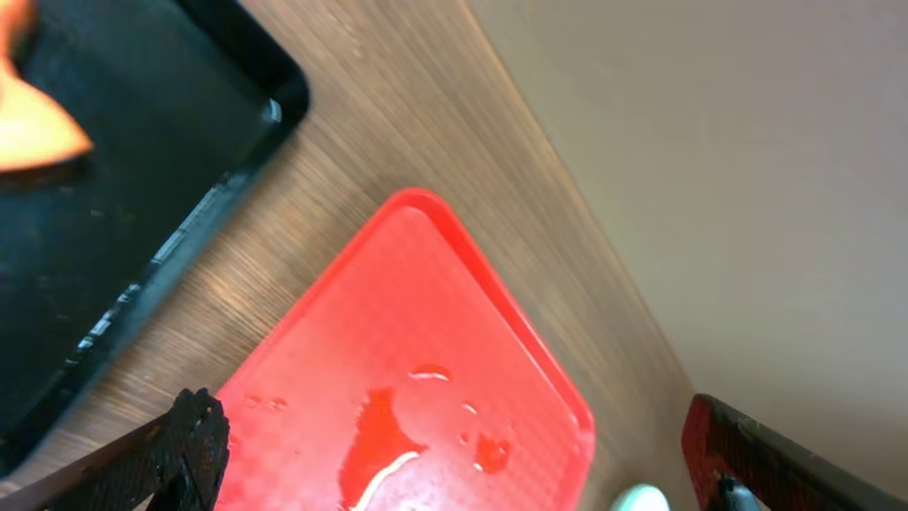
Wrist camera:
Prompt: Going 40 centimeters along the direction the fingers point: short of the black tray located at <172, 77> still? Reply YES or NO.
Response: NO.

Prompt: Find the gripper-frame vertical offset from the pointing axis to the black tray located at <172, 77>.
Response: Go 4.8 centimeters up.

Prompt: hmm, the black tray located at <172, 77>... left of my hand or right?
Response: I'd say left.

